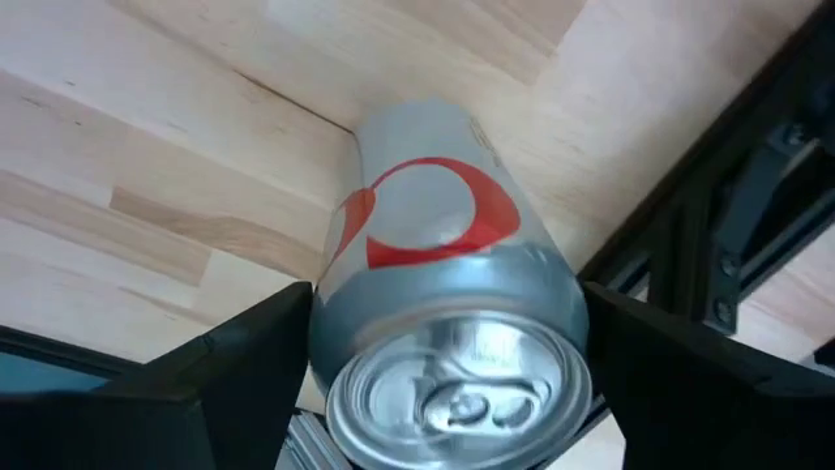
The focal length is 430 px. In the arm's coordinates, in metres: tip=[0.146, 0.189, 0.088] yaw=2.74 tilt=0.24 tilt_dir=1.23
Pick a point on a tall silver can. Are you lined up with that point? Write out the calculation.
Tall silver can: pixel (450, 319)
Spot straight below the gripper: (455, 302)
Offset right in the picture ≈ -0.005 m
Offset up in the picture ≈ 0.021 m, after correcting for the viewing angle (in raw pixels, the point is below the landing spot)
Picture right, in the arm's axes = (cos(yaw), sin(yaw)) = (cos(2.74), sin(2.74)) = (-0.920, 0.391)
Picture up, in the arm's axes = (-sin(yaw), cos(yaw)) = (-0.391, -0.920)
Move = offset right × picture right + offset up × picture up = -0.005 × (-0.920, 0.391) + 0.021 × (-0.391, -0.920) = (-0.004, -0.021) m
Target = tip + move = (0.146, 0.189) + (-0.004, -0.021) = (0.142, 0.168) m
Distance to move = √((-0.004)² + (-0.021)²) = 0.021 m
Lined up (within 0.02 m)? 0.021 ≥ 0.02, so no
